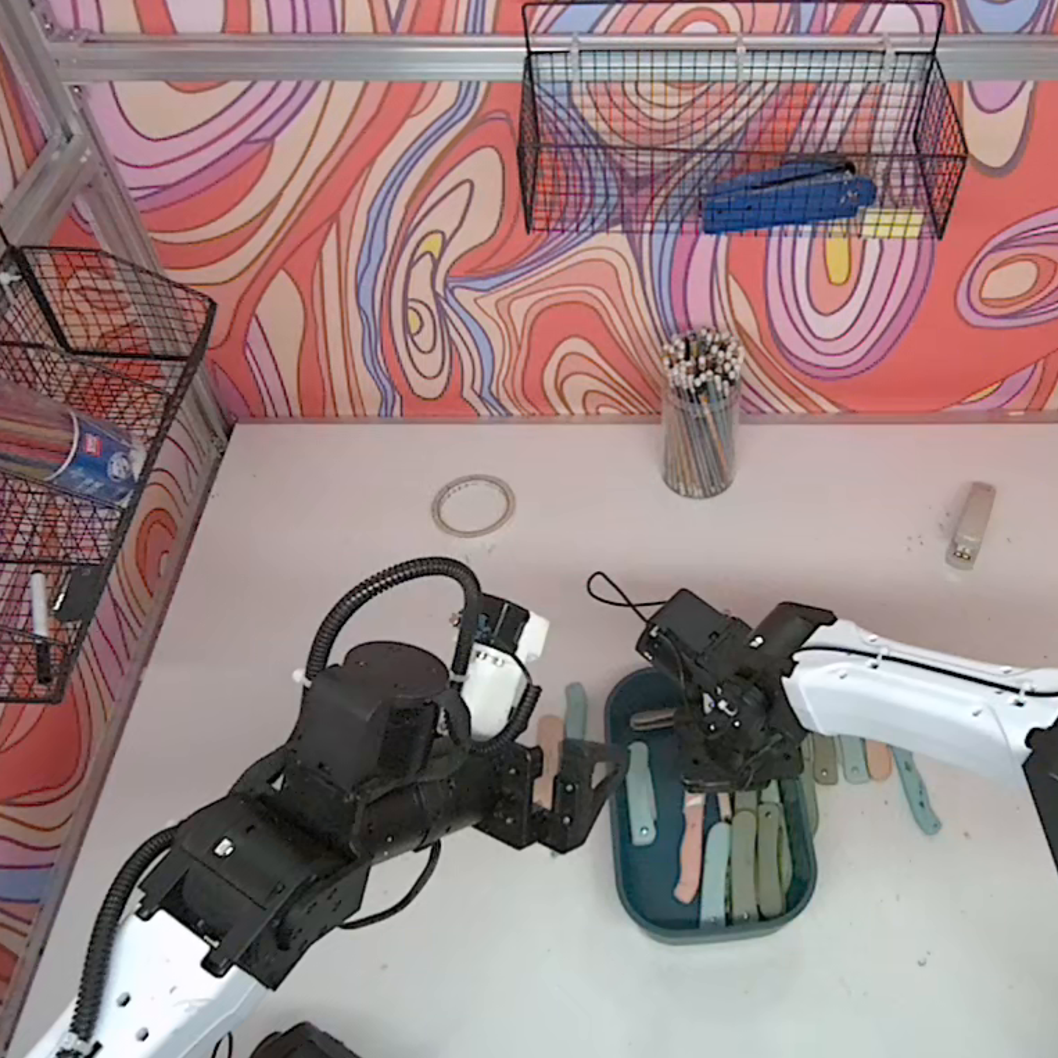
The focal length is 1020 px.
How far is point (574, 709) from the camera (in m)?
0.98
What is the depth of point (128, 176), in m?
1.00
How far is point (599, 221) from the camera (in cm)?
107.2
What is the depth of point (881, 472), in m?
1.19
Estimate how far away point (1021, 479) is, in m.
1.18
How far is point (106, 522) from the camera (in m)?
0.73
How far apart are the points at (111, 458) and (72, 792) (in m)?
0.39
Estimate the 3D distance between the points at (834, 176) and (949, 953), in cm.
66.5
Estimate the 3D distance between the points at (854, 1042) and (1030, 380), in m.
0.79
